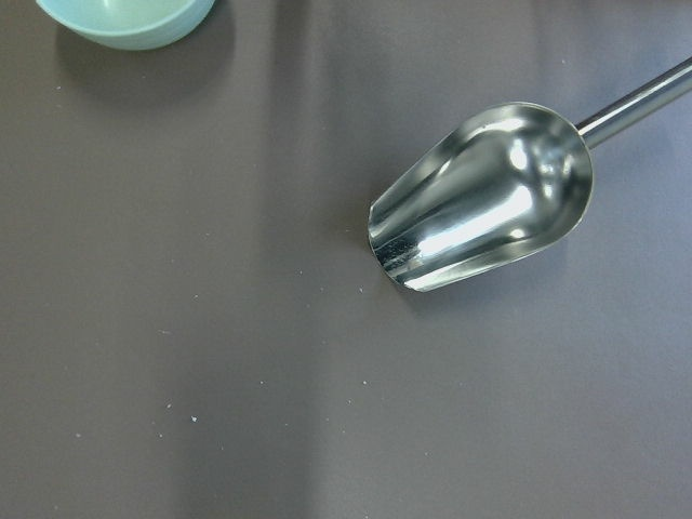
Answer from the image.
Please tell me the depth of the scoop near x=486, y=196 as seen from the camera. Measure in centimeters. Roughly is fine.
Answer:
Around 33 cm.
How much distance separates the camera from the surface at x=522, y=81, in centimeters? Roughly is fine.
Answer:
37 cm.
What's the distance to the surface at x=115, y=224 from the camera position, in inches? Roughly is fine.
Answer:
Maybe 14 in.
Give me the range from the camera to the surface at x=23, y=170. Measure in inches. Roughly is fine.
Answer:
Roughly 14 in from the viewpoint.
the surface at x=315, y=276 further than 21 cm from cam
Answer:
Yes
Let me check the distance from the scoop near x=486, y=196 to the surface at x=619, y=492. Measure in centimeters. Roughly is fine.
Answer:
Just about 22 cm.
